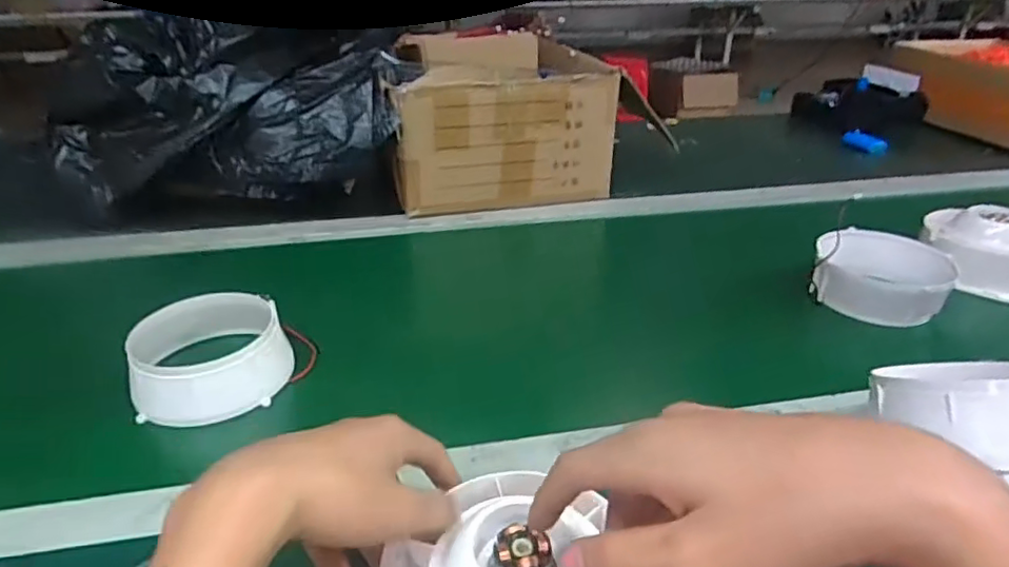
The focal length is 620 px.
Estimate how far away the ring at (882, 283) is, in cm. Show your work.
Endpoints: (815, 247), (956, 281)
Physical span ≈ 15.0 cm
Span in the image = √((956 − 815)² + (281 − 247)²) = 145 px
Depth = focal length × physical span / span in the image = 620 × 15.0 / 145 = 64.1 cm
